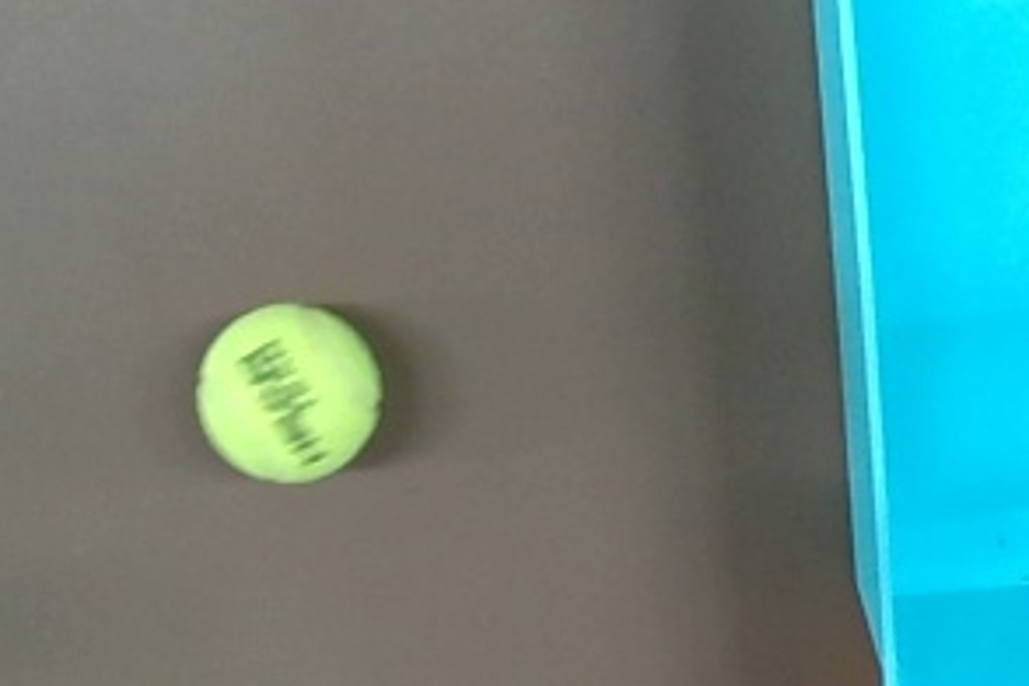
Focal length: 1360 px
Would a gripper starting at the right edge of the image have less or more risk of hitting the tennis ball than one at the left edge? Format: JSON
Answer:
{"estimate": "less"}
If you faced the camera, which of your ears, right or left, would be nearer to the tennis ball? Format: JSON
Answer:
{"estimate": "right"}
